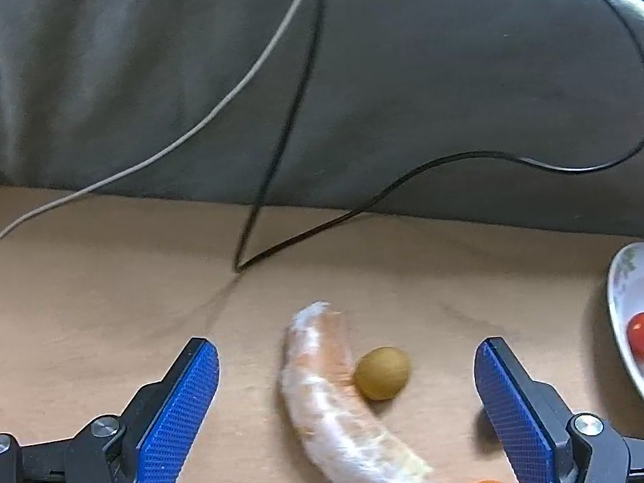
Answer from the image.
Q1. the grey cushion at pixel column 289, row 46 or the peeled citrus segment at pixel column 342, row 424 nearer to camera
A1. The peeled citrus segment is nearer the lens.

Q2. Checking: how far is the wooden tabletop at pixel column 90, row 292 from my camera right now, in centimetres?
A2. The depth is 17.9 centimetres.

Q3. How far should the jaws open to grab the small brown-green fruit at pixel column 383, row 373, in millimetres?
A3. Best guess: 28 millimetres.

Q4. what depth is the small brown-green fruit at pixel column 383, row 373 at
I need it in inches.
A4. 6.6 inches.

